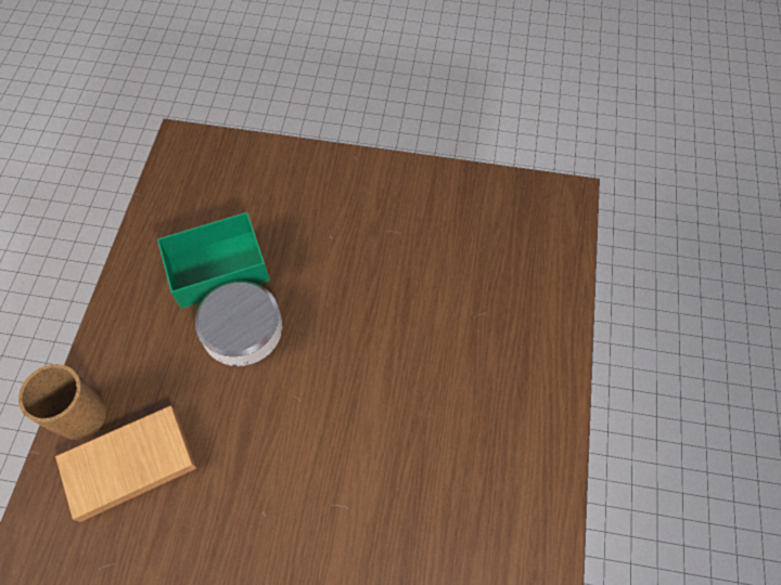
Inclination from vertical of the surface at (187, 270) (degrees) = 90
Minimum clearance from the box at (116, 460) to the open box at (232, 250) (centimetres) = 11.3
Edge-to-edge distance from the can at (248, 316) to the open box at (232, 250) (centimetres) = 0.4
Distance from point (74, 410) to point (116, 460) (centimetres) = 6.6
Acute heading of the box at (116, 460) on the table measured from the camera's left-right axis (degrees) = 26
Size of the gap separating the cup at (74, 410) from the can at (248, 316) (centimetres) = 10.9
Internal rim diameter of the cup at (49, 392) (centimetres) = 4.8
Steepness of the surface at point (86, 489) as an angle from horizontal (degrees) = 0
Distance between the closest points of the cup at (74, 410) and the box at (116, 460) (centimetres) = 1.0
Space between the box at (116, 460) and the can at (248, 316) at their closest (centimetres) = 6.4
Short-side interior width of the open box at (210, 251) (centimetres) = 6.5
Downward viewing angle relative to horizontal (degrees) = 63
